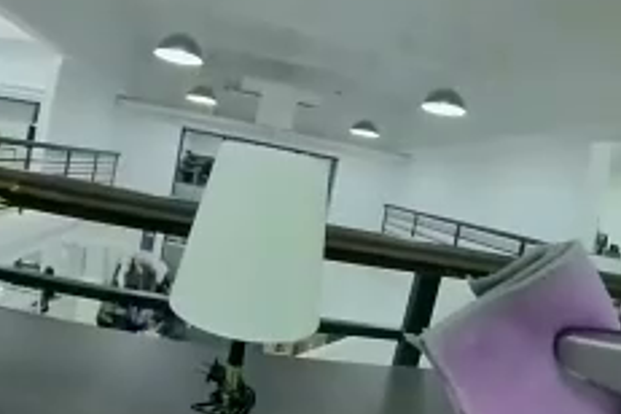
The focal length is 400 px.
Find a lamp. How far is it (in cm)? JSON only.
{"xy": [254, 245], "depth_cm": 35.5}
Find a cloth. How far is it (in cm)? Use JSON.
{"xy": [525, 361], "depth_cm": 22.2}
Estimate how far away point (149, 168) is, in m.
7.37
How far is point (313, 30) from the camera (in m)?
4.97
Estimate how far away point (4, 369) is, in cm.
50.1
